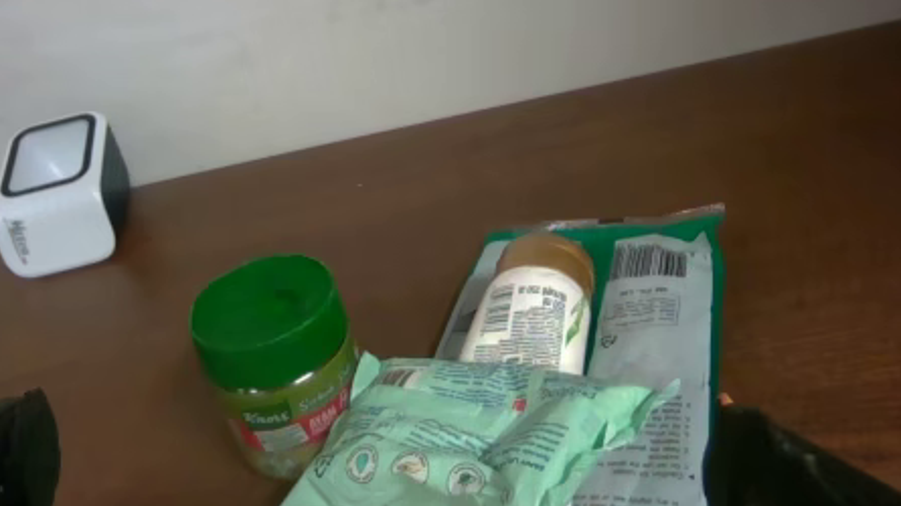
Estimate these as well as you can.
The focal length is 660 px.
how far left or right do the fingers have to go to be in line with the lid at (270, 320)
[cm] left by 4.0
Report the distance the lid at (270, 320) lies ahead of the fingertips along the gripper's heading. [cm] Number only. 15.2
